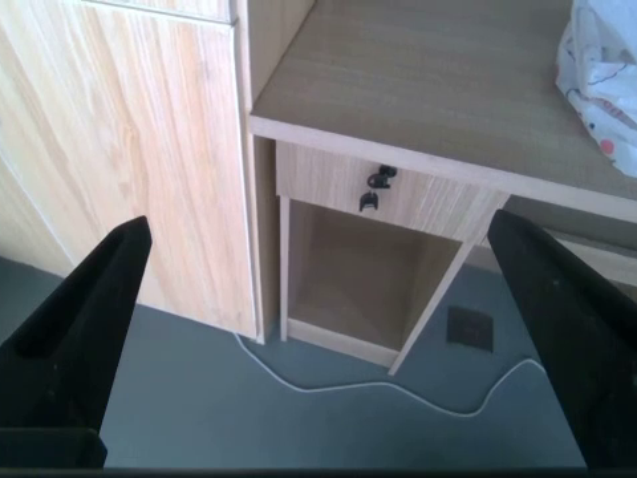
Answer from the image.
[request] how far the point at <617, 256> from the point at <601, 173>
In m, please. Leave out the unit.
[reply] 0.130
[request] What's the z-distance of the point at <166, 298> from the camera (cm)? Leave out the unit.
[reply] 95.9
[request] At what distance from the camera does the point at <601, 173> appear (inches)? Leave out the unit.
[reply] 19.6
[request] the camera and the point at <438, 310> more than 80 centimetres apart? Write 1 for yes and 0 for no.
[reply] 1
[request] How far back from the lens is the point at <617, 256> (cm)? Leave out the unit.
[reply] 56.5
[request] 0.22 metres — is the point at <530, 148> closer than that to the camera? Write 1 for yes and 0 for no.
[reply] 0
